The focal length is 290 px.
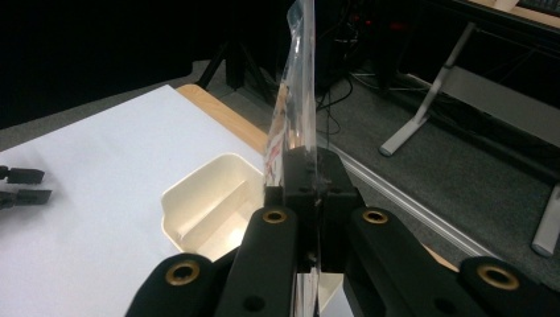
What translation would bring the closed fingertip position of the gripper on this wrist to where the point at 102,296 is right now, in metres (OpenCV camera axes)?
(-0.234, 0.170, 0.250)

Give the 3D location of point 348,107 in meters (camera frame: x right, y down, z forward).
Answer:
(0.417, -0.307, 1.746)

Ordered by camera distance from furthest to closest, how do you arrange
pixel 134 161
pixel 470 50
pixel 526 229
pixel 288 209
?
1. pixel 470 50
2. pixel 526 229
3. pixel 134 161
4. pixel 288 209

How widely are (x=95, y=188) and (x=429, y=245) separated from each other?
1201mm

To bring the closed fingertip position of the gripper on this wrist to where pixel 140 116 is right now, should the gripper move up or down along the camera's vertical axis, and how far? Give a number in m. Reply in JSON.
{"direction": "up", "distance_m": 0.092}

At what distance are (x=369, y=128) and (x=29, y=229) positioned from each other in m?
1.521

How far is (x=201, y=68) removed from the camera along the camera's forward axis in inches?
71.14

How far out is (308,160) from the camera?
9.7 cm

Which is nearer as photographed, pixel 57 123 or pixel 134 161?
pixel 134 161

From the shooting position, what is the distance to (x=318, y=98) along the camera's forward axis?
1778 mm

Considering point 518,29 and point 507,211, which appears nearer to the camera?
point 518,29

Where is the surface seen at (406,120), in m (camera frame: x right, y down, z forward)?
(0.758, -0.223, 1.714)

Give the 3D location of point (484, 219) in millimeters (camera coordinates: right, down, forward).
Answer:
(919, 278, 1280)

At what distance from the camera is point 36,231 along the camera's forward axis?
1.342 ft

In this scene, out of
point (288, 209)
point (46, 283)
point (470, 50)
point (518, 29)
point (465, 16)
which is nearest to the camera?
point (288, 209)

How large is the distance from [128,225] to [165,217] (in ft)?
0.293

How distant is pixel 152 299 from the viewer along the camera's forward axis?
5.0 cm

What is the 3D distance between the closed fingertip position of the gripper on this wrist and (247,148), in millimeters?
459

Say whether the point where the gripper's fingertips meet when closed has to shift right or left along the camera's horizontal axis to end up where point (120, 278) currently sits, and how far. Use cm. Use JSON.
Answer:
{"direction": "left", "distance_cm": 22.0}

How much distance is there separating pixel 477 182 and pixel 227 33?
150.1cm

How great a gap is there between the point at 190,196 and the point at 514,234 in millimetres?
1455

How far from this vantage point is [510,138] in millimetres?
1667

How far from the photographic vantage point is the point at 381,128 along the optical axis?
5.379ft

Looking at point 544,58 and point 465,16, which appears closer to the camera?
point 465,16

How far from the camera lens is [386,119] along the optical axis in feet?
5.581

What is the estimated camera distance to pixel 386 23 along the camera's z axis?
5.522ft
